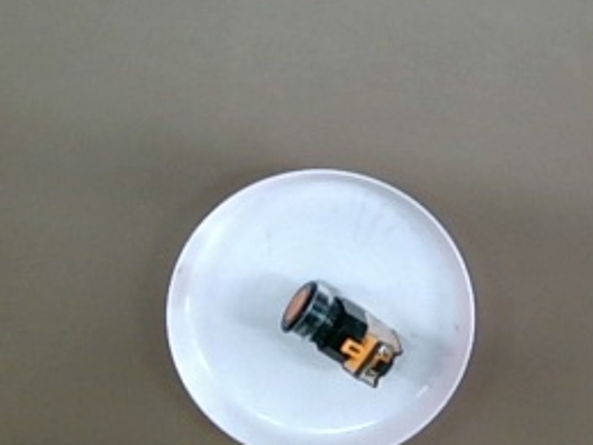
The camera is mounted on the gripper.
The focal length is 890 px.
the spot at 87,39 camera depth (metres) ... 0.531
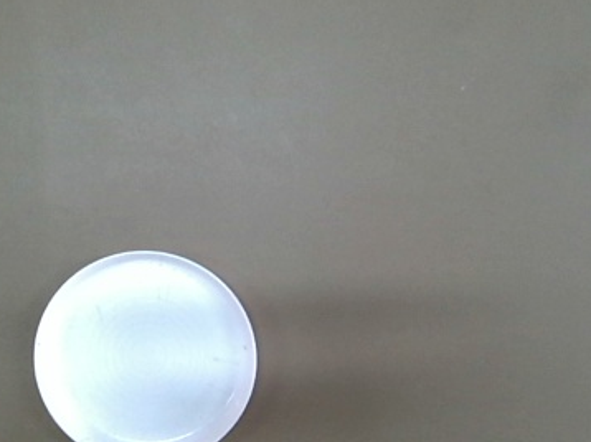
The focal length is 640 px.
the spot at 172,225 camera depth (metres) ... 0.530
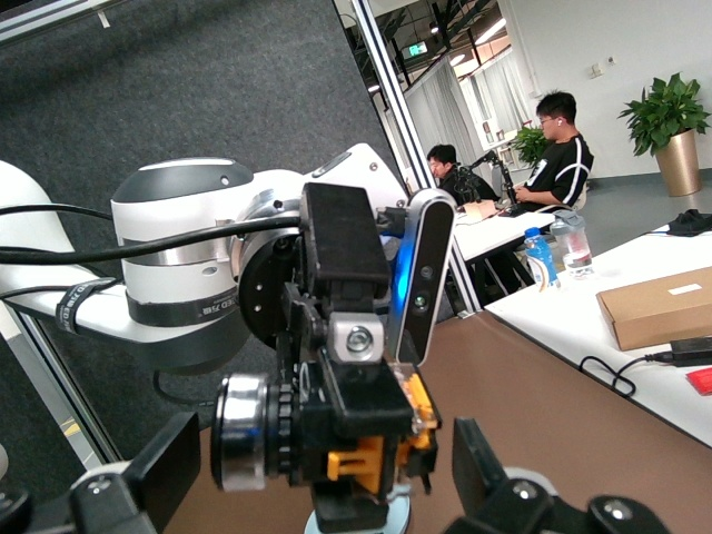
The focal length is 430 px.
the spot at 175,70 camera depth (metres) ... 1.187
